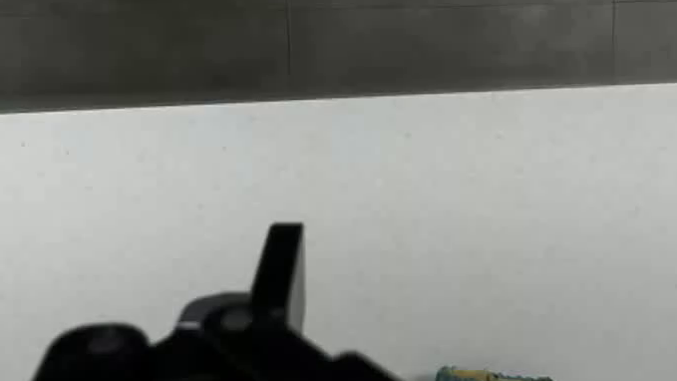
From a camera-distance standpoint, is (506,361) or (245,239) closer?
(245,239)

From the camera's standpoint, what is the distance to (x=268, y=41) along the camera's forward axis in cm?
134.6

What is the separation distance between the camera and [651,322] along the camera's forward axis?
1.555ft

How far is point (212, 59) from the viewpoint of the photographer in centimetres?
134.2

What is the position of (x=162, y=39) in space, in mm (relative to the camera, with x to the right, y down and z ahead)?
(-317, -273, 1328)

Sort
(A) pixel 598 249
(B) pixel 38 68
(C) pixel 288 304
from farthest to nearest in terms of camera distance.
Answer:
(B) pixel 38 68 > (A) pixel 598 249 > (C) pixel 288 304

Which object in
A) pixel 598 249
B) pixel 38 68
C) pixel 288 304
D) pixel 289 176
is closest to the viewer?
pixel 288 304

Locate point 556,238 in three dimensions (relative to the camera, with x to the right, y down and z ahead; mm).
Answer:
(138, 31, 457)

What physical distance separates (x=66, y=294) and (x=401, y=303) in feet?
0.650

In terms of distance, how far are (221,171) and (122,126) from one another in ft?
0.200

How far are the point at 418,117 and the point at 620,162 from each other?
133mm

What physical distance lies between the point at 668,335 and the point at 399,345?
0.181 meters

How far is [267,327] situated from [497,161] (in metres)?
0.349

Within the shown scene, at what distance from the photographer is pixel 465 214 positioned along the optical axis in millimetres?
448

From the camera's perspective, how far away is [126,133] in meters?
0.421

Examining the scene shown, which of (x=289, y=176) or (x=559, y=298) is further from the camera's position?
(x=559, y=298)

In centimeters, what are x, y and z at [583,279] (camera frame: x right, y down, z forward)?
(15.7, 5.7, 46.4)

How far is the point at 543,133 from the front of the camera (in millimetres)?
444

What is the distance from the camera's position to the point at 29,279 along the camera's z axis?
430 mm

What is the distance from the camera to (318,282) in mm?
447

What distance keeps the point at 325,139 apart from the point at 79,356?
0.332 metres

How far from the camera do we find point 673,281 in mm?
471

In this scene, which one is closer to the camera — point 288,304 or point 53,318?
point 288,304
